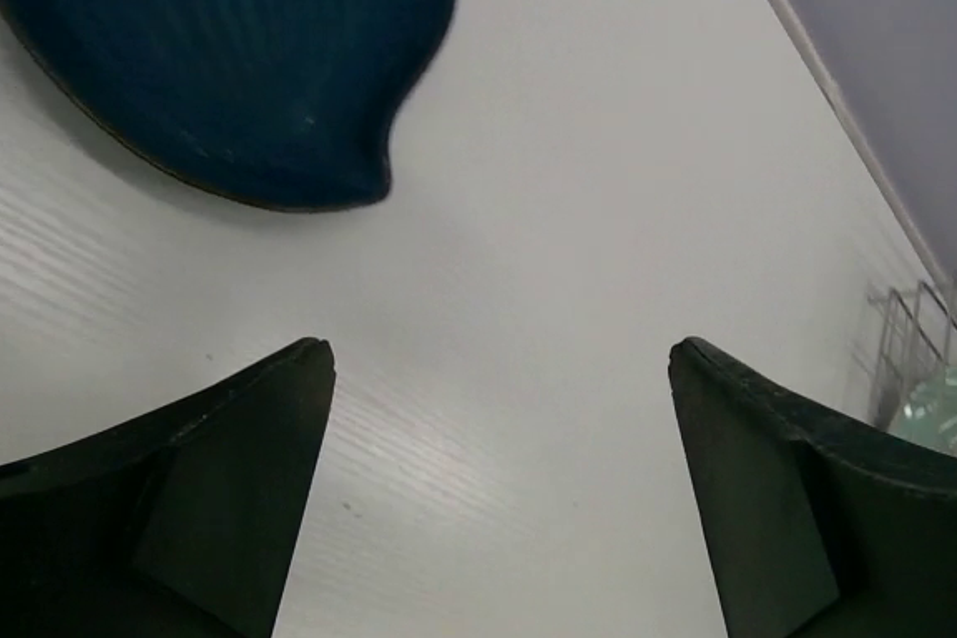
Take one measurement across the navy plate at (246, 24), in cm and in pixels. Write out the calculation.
True size ≈ 14.1 cm
Edges: (24, 42), (441, 42)
Apparent size = 441 - 24 = 417 px
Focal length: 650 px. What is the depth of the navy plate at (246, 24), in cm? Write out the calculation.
Distance from the camera = focal length * true size / apparent size = 650 * 14.1 / 417 = 22.0 cm
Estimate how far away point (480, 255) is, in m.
0.311
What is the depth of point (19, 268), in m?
0.198
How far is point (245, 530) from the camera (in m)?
0.106
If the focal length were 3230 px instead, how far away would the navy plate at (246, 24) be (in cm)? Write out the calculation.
Distance from the camera = focal length * true size / apparent size = 3230 * 14.1 / 417 = 109.2 cm
